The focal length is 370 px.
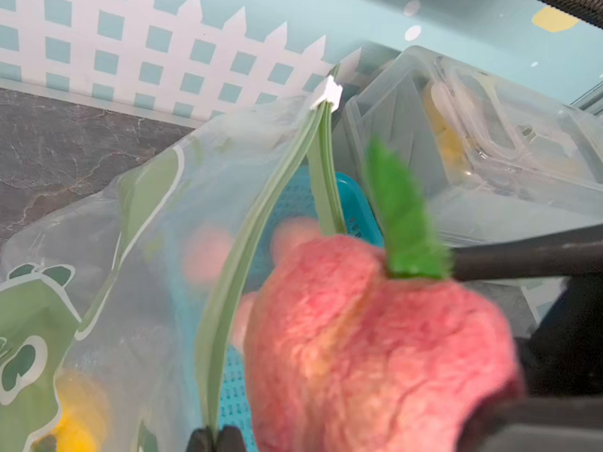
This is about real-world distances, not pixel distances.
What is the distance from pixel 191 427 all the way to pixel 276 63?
523 mm

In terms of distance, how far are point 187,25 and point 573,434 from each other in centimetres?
50.6

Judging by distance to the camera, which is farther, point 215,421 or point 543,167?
point 543,167

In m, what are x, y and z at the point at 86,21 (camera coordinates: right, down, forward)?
(-0.258, -0.232, 0.412)

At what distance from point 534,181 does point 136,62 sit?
1.658 feet

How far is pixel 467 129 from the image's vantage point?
46.9 cm

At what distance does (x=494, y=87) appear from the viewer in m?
0.562

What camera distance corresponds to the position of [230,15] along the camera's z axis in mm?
470

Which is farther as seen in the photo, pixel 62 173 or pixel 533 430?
pixel 62 173

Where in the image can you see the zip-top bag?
(113, 275)

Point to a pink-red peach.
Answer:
(368, 379)

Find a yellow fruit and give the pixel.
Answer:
[75,443]

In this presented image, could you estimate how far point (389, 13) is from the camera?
0.543 meters

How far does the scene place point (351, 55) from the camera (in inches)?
22.89

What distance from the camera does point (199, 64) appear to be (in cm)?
50.9

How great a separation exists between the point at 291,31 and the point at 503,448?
1.697ft

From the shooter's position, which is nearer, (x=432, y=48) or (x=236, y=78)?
(x=236, y=78)

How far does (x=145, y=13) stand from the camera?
43.1 cm

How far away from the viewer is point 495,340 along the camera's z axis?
0.103 meters

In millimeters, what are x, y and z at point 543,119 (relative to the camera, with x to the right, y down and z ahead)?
(309, -130, 594)
